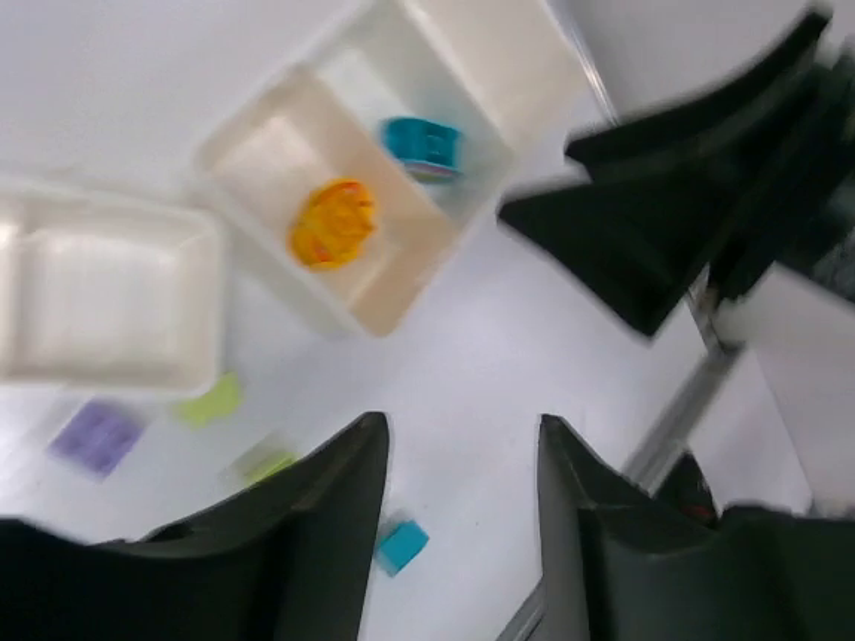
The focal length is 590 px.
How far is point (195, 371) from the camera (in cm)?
33.9
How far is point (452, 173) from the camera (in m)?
0.435
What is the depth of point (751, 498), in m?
0.716
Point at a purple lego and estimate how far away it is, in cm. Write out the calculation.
Position in the image: (100, 435)
Endpoints: (73, 418), (121, 459)
Size in the image = √((121 - 73)² + (459 - 418)²) = 63 px
Actual size ≈ 3.3 cm
Distance = focal length · actual size / size in the image = 590 · 3.3 / 63 = 30.9 cm
